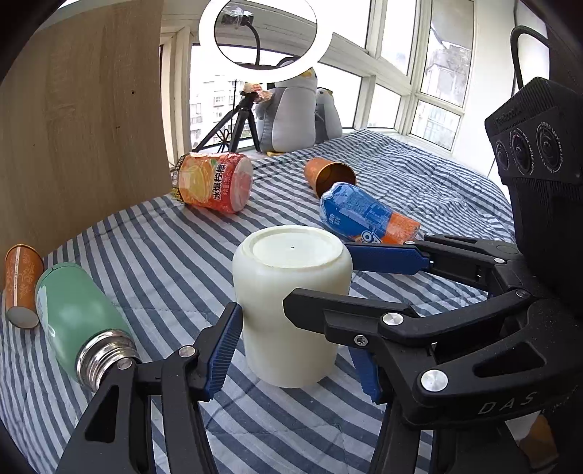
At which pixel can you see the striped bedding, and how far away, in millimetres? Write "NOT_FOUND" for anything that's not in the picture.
x=163, y=226, 279mm

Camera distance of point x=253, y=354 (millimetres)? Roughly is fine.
133mm

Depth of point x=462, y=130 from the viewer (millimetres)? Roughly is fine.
1159mm

